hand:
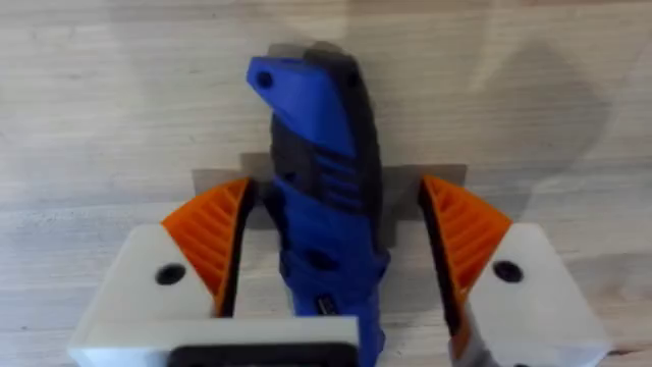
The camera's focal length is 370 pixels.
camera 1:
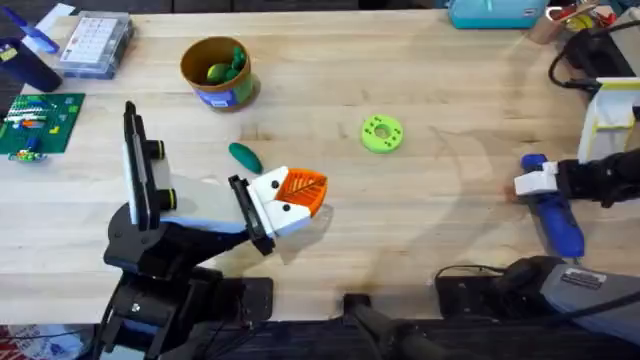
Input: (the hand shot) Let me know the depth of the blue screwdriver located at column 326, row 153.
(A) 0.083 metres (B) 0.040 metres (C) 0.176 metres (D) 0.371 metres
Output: (C) 0.176 metres
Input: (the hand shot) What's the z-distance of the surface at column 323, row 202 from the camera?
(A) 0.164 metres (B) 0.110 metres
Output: (A) 0.164 metres
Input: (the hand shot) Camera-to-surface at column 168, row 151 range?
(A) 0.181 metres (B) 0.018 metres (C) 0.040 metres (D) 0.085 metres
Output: (A) 0.181 metres
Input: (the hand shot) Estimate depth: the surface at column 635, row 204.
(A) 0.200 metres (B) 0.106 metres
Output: (A) 0.200 metres
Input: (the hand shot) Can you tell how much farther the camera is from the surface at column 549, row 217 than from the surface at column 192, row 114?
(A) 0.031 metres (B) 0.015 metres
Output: (A) 0.031 metres
